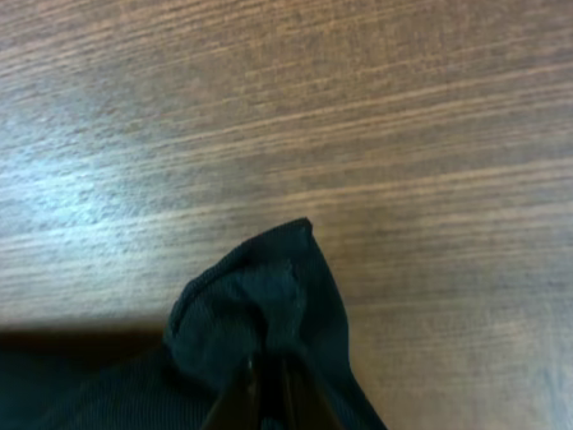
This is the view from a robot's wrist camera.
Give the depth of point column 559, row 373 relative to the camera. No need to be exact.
0.13 meters

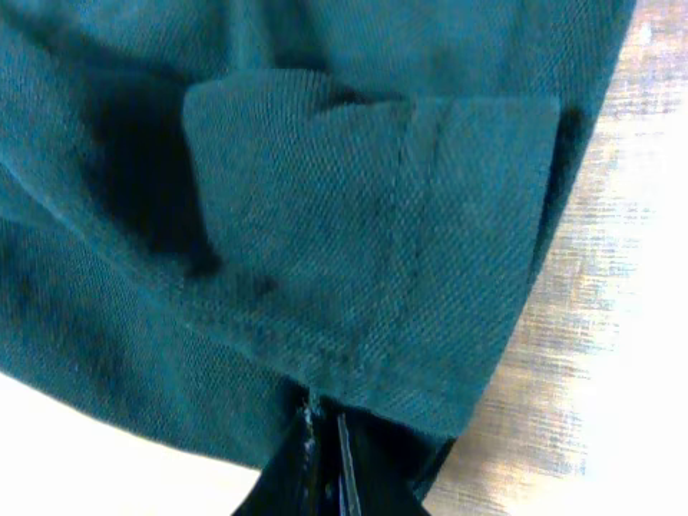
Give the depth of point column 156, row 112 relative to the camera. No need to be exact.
0.10 meters

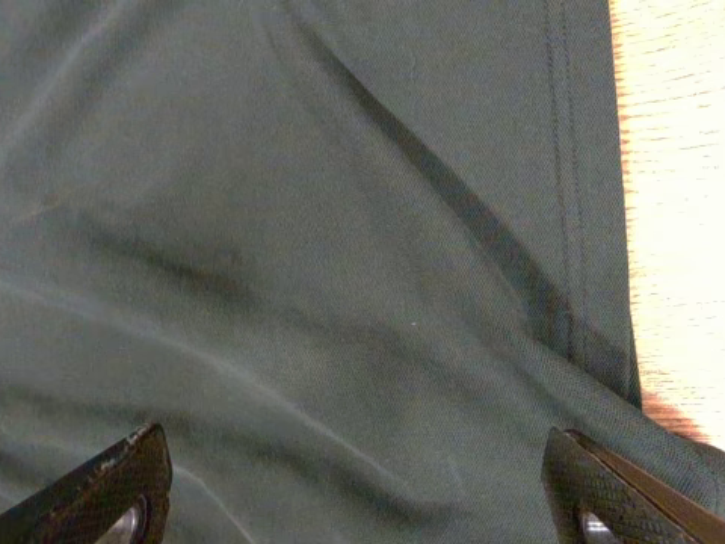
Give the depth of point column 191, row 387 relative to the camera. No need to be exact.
0.22 meters

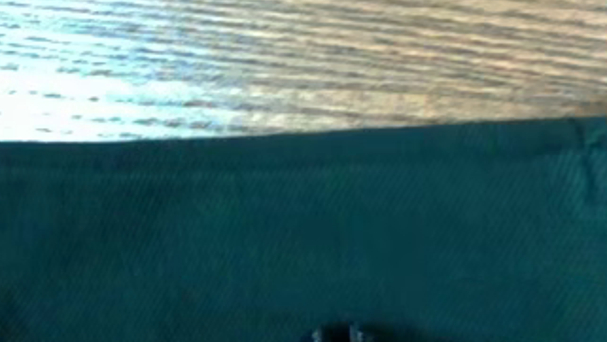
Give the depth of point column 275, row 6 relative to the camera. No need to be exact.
0.11 meters

